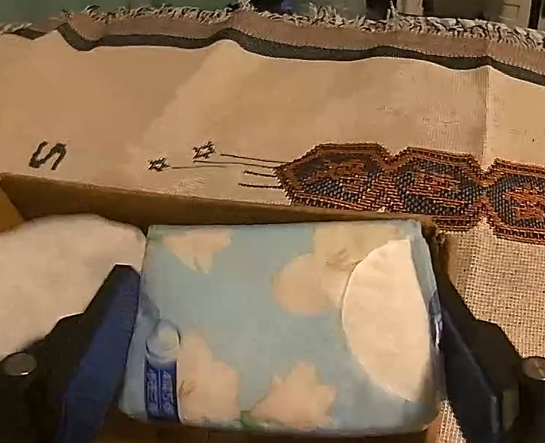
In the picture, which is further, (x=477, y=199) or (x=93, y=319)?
(x=477, y=199)

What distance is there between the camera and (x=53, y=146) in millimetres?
373

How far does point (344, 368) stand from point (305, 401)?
0.036 ft

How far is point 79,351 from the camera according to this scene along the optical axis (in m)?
0.082

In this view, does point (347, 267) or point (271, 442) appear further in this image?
point (271, 442)

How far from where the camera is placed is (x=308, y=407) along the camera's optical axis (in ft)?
0.301

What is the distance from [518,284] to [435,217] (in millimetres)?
66

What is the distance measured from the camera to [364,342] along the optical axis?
9.6cm

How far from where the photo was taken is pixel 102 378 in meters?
0.087

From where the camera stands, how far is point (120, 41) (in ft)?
1.488

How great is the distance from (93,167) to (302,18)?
25.0 centimetres

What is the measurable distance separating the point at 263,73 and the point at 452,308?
32.5 centimetres

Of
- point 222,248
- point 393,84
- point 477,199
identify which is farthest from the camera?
point 393,84

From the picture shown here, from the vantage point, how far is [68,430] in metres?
0.070

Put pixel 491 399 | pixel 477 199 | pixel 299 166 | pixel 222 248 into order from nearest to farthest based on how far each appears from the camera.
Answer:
pixel 491 399
pixel 222 248
pixel 477 199
pixel 299 166

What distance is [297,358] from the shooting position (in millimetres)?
96

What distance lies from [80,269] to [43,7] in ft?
3.690

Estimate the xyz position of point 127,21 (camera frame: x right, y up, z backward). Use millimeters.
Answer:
(-172, 229, -478)

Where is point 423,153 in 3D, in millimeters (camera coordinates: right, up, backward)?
(103, 45, -298)

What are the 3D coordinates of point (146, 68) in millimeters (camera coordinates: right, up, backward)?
(-124, 145, -412)

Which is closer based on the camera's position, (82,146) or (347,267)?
(347,267)

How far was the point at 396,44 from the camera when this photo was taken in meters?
0.378

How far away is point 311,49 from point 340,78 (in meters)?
0.055
